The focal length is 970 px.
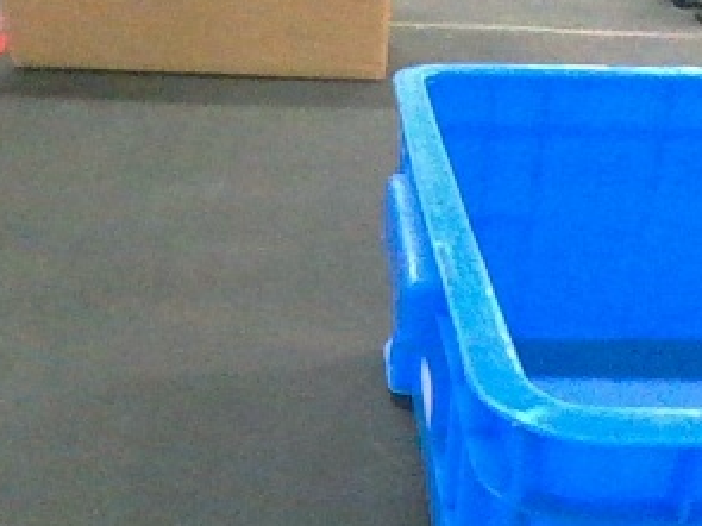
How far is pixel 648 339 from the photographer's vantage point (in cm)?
57.0

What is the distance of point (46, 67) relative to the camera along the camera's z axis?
44.70 inches

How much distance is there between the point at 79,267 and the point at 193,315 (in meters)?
0.115

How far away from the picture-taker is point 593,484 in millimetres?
233

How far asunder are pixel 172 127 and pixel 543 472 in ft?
2.602

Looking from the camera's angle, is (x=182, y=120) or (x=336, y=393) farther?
(x=182, y=120)

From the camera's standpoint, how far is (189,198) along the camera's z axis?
810mm

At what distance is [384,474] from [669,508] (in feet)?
0.795

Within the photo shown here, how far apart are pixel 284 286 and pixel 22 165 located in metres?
0.343

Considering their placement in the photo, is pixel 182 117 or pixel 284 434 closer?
pixel 284 434

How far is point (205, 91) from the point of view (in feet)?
3.577

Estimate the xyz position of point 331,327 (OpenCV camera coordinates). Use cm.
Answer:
(-1.3, 4.1, 60.8)

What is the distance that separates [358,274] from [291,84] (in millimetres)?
499

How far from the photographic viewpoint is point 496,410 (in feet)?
0.758

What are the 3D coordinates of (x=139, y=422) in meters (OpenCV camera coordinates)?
(-0.113, 0.085, 0.503)

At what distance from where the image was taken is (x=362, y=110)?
103.7 centimetres

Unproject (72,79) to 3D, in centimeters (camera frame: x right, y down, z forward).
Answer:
(-31.6, -20.6, 111.6)

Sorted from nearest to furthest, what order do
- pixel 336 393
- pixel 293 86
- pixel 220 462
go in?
pixel 220 462 < pixel 336 393 < pixel 293 86

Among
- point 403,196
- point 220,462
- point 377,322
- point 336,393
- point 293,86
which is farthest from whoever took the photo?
point 293,86

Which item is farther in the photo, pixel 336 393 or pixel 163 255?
pixel 163 255

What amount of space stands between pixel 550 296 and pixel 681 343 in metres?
0.084

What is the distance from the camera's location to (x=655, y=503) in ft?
0.774

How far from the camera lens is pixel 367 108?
1.046 m
